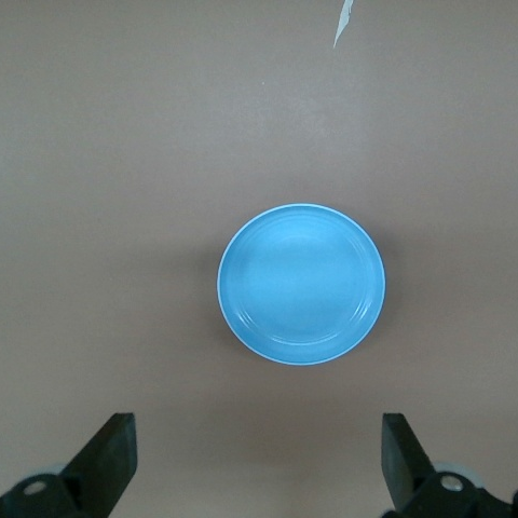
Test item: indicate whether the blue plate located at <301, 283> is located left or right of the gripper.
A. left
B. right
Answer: B
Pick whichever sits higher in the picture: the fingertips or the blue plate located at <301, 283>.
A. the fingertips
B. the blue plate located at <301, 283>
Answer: B
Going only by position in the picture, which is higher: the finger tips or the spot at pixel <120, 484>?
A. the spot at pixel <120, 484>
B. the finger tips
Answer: B
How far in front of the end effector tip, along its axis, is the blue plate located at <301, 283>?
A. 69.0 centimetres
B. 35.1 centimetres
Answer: B
